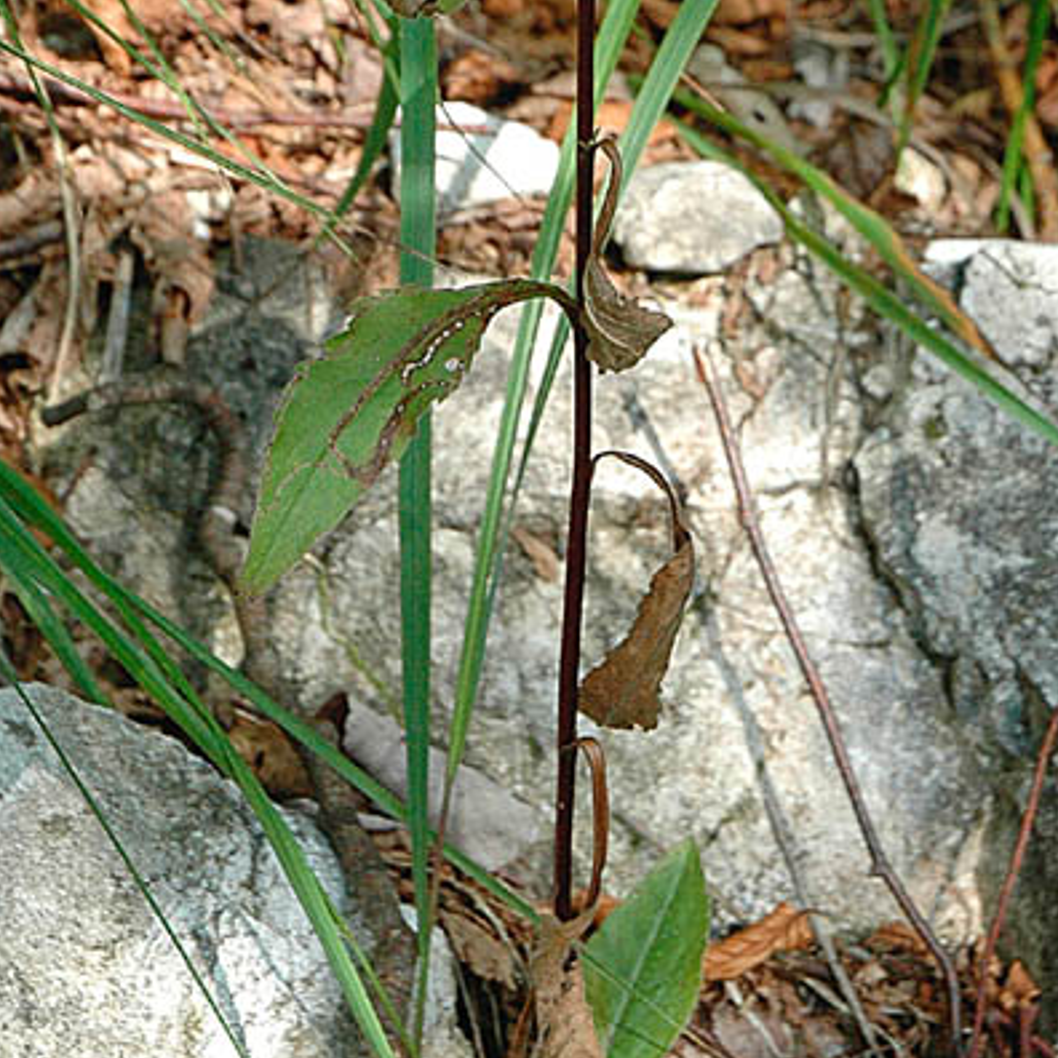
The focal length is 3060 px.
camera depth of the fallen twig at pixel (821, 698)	0.68 m.
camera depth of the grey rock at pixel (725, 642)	0.69 m.
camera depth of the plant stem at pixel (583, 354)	0.53 m.
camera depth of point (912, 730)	0.69 m.
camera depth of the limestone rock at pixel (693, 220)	0.74 m.
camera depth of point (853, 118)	0.83 m.
